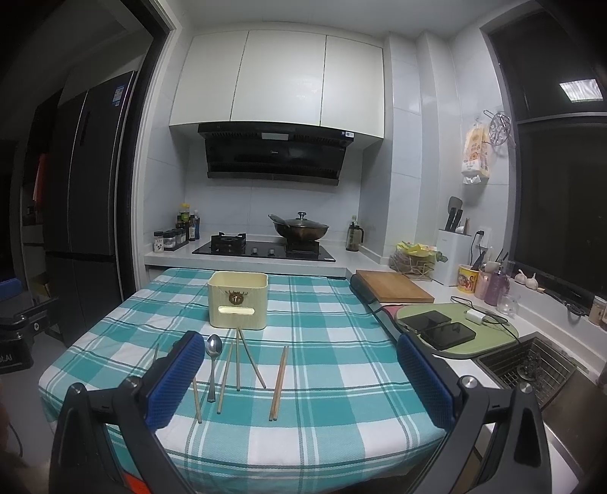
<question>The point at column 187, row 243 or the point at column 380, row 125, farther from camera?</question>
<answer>the point at column 187, row 243</answer>
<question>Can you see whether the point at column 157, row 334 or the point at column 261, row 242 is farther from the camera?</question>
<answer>the point at column 261, row 242</answer>
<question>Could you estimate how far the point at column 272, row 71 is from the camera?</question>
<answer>approx. 99.3 cm</answer>
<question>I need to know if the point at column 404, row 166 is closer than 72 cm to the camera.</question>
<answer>no</answer>
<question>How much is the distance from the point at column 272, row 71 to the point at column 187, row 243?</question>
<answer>approx. 116.6 cm</answer>
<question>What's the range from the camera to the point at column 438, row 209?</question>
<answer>approx. 98.3 cm</answer>
